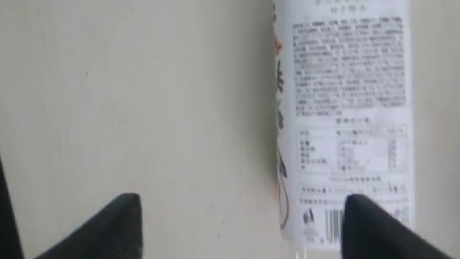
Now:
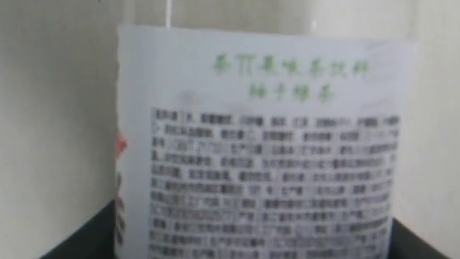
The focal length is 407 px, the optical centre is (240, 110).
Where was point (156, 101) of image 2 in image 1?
[293, 21]
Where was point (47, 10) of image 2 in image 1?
[232, 19]
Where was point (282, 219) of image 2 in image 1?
[350, 65]
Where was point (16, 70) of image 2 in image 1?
[217, 50]
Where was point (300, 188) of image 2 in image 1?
[357, 51]
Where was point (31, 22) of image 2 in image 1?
[224, 26]
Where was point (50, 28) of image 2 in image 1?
[233, 28]
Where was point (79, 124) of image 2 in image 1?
[248, 77]
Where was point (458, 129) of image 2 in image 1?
out of view
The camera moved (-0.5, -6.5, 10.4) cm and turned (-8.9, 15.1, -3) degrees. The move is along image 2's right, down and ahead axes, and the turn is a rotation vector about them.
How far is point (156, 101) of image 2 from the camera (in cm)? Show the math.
Same point in image 1: (293, 21)
Lens distortion: small
Corrected for the turn = (293, 21) rotated by (8.9, -15.1, 3) degrees = (191, -48)
Disparity in y = -48 − 101 = -149 px
Pixels from centre = -48 − 110 = -158 px
Depth = (focal length × move down − pixels from centre × move ahead) / disparity = (407 × (-6.5) − (-158) × 10.4) / (-149) = (-2645.5 − (-1643.2)) / (-149) = -1002.3 / (-149) = 6.7 cm
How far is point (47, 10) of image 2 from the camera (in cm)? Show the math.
Same point in image 1: (232, 19)
Lens distortion: small
Corrected for the turn = (232, 19) rotated by (8.9, -15.1, 3) degrees = (125, -59)
Disparity in x = 125 − 47 = 78 px
Pixels from centre = 125 − 240 = -115 px
Depth = (focal length × move right − pixels from centre × move ahead) / disparity = (407 × (-0.5) − (-115) × 10.4) / 78 = (-203.5 − (-1196)) / 78 = 992.5 / 78 = 12.7 cm
